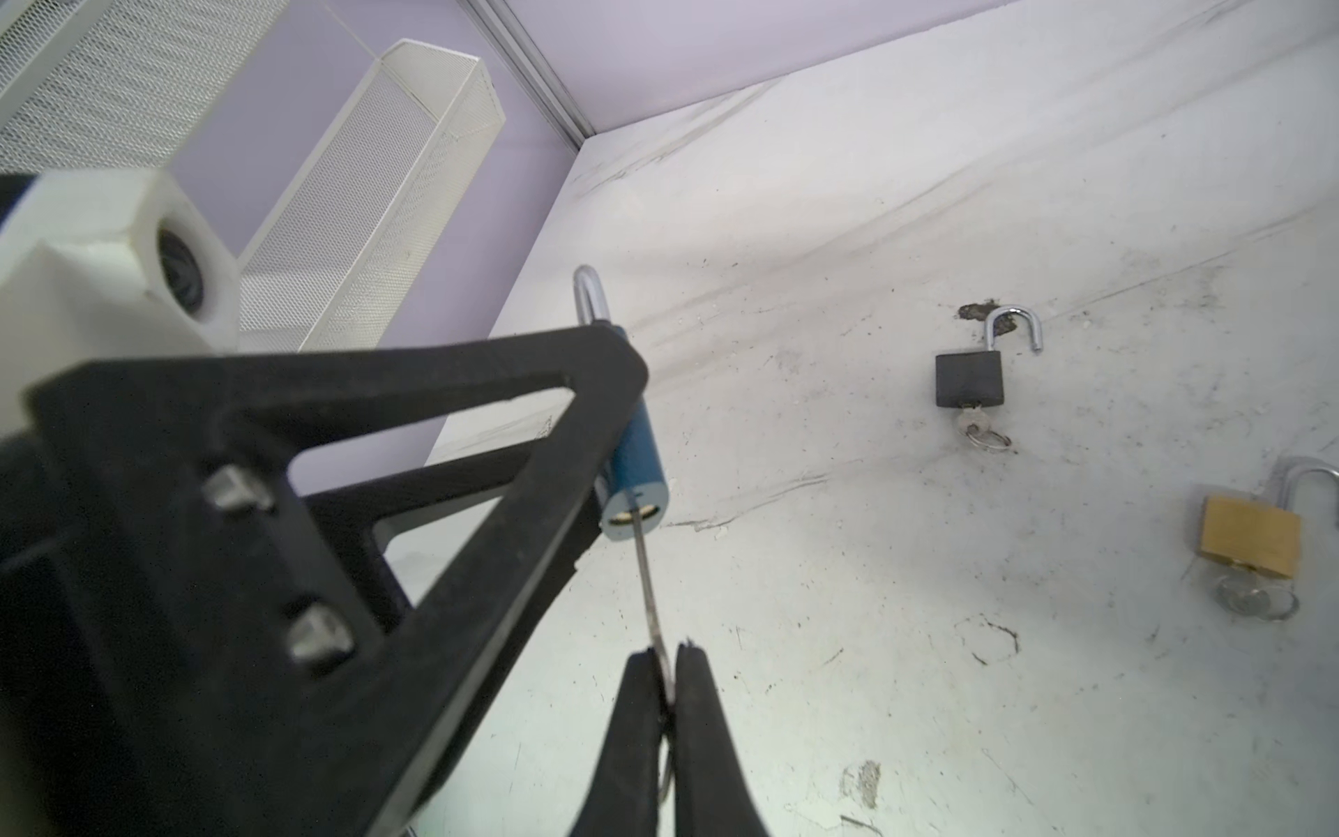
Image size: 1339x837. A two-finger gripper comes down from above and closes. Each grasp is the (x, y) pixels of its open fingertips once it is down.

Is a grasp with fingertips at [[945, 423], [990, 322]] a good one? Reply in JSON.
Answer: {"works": false, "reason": "slips"}

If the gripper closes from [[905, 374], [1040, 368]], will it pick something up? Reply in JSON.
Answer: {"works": true}

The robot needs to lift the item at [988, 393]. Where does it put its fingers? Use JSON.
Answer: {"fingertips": [[916, 372], [1028, 376]]}

